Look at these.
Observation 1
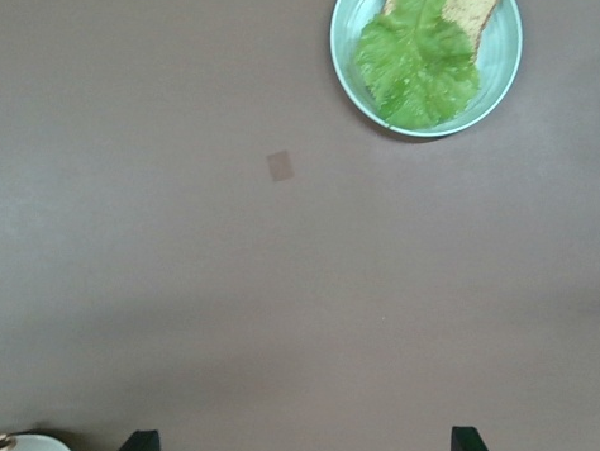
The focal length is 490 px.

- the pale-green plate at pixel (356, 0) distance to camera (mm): 515
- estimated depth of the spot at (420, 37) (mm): 488
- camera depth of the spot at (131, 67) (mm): 537
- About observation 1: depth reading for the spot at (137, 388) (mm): 542
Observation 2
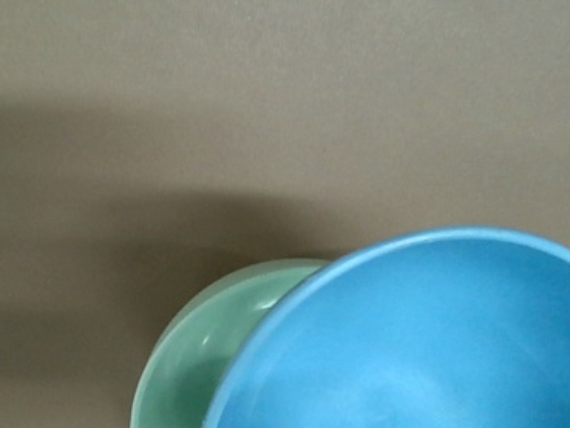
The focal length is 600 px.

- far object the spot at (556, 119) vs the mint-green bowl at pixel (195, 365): spot at (556, 119)
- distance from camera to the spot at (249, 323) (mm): 230
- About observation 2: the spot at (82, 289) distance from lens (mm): 255
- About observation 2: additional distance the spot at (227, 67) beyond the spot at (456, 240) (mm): 88
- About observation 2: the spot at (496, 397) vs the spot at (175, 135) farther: spot at (175, 135)
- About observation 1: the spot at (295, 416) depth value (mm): 538
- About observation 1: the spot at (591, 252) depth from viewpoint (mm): 524
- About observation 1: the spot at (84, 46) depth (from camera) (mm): 539
